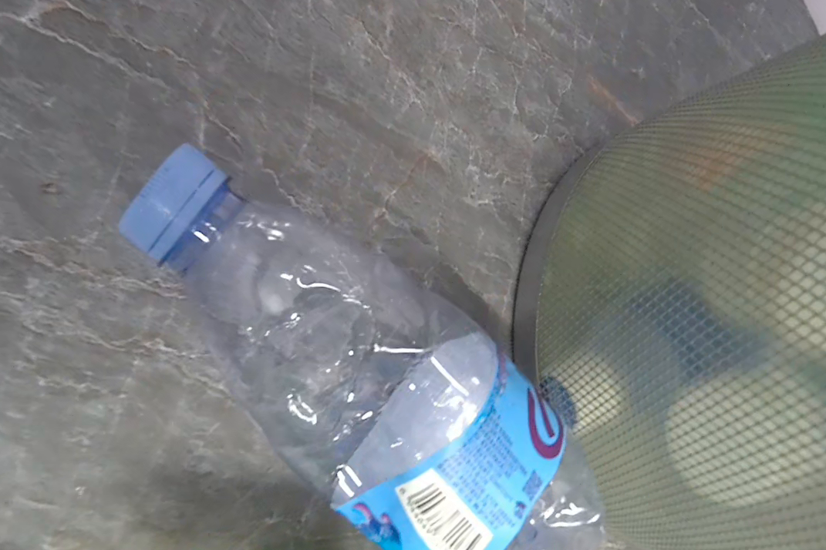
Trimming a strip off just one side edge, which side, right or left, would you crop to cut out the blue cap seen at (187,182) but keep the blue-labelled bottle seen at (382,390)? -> Left.
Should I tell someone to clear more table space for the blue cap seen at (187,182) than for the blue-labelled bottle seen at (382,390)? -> No.
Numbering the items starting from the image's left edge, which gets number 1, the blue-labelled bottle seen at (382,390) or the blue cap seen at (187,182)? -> The blue cap.
